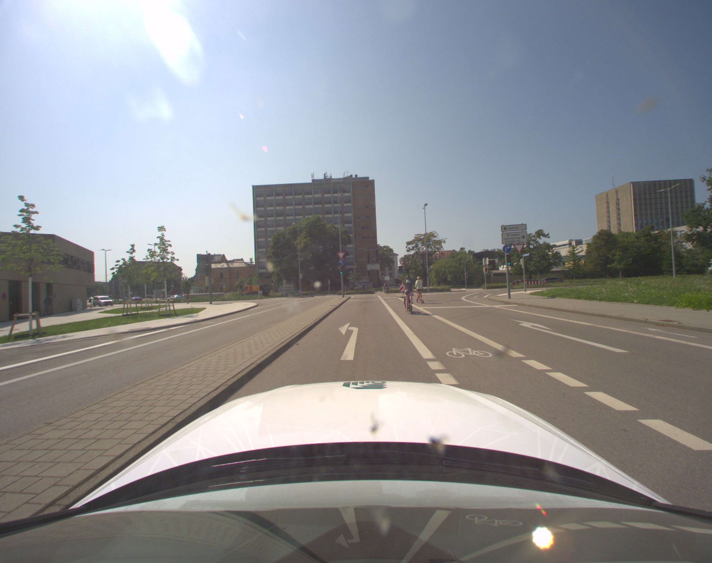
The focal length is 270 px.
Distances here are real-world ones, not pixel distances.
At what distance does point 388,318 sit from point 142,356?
26.4 feet

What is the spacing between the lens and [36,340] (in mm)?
10122

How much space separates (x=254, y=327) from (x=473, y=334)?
24.7 feet

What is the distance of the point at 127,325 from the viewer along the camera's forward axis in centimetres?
1342

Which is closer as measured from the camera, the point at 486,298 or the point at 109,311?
the point at 486,298

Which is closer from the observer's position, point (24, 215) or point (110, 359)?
point (110, 359)

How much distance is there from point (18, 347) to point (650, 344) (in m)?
17.4

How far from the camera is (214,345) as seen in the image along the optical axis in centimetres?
703

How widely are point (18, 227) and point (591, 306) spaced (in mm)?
25396

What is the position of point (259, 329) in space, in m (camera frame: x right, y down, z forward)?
(-3.53, 1.70, 9.30)

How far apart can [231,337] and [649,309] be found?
15.3 meters

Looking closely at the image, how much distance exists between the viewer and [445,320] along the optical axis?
10.4m

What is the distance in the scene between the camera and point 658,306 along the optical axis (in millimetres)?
10979

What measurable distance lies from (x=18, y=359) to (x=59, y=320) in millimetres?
18030

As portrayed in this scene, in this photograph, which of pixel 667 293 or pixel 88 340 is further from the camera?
pixel 667 293

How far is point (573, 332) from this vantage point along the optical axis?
7.48 m

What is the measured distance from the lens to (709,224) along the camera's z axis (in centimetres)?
5657

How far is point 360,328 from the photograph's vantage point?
886 cm

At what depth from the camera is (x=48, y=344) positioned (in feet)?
28.7

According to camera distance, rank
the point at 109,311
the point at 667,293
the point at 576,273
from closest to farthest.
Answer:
the point at 667,293 → the point at 109,311 → the point at 576,273

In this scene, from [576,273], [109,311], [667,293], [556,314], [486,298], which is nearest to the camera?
[556,314]

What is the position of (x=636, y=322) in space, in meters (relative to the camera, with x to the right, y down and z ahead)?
(9.20, 1.39, 8.90)

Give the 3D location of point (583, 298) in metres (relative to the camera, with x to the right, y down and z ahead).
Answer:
(12.50, 1.00, 14.95)
